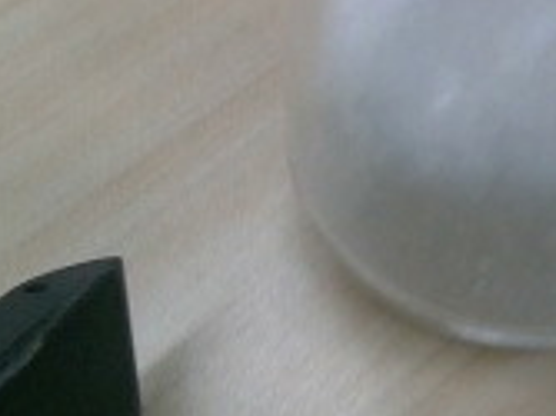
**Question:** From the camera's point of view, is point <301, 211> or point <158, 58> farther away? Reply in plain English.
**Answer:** Depth comparison of point <158, 58> and point <301, 211>: the farther is point <158, 58>.

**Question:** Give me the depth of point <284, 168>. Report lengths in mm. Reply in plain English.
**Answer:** Relative to the camera, point <284, 168> sits at a depth of 134 millimeters.

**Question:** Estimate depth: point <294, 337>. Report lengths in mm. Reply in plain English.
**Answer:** The estimated depth of point <294, 337> from the camera is 117 millimeters.

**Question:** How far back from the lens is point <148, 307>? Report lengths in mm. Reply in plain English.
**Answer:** Relative to the camera, point <148, 307> sits at a depth of 123 millimeters.

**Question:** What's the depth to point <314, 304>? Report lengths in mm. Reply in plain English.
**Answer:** Along the camera's viewing axis, point <314, 304> is 110 millimeters out.

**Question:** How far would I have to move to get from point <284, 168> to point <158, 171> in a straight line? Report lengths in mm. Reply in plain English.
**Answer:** The vector from point <284, 168> to point <158, 171> has a length of 23 millimeters.

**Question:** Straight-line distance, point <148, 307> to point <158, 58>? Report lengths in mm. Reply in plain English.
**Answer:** Taking depth into account, point <148, 307> and point <158, 58> are 53 millimeters apart.

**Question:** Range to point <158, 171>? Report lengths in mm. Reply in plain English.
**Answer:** The scene depth at point <158, 171> is 135 millimeters.

